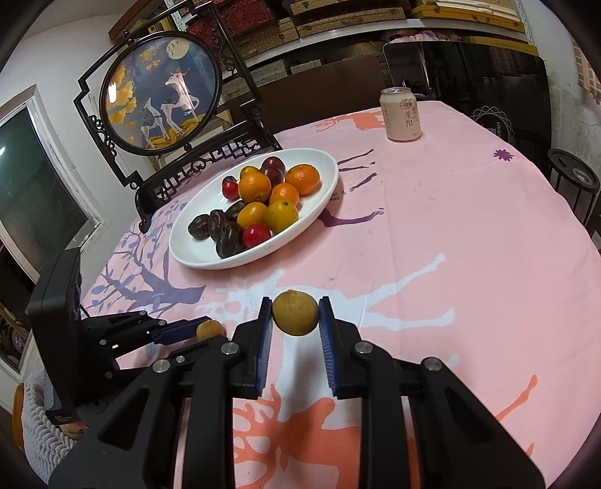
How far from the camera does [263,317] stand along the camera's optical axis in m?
0.103

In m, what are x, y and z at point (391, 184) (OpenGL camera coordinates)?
(0.114, 0.074, -0.258)

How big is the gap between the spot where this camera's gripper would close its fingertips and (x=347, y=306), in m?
0.059

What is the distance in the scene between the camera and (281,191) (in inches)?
10.43

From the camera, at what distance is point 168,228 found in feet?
1.353

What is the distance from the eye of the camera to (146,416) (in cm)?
4.0

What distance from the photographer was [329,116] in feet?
3.332

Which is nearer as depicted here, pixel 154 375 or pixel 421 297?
pixel 154 375

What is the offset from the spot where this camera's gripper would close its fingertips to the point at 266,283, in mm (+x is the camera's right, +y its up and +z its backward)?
(-31, -1, -93)

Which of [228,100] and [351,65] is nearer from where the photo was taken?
[351,65]

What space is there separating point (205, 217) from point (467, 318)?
330 millimetres

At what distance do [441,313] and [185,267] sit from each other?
30.1 cm

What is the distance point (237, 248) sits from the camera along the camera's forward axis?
23.6 cm

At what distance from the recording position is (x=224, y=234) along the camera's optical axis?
0.787 feet

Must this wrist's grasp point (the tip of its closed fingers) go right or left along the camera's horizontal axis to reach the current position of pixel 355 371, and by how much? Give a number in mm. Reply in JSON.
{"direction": "right", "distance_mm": 19}

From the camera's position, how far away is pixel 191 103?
1.328ft

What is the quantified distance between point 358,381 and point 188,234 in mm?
323

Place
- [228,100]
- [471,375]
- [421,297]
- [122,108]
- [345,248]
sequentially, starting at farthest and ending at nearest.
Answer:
[228,100] → [122,108] → [345,248] → [421,297] → [471,375]

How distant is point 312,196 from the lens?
0.292 metres

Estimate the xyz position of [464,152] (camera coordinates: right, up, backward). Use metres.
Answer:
(0.242, 0.135, -0.251)

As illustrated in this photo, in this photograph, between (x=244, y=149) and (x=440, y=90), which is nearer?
(x=244, y=149)

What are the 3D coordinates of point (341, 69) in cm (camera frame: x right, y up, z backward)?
(20.6, 82.3, -83.6)

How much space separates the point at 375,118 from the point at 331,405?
1.764ft

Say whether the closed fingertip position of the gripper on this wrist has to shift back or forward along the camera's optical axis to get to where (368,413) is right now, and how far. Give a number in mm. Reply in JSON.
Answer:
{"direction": "back", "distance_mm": 81}

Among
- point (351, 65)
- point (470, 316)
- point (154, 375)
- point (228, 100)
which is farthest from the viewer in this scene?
point (228, 100)

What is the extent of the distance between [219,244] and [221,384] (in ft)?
0.660

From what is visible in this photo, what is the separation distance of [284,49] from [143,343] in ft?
4.041
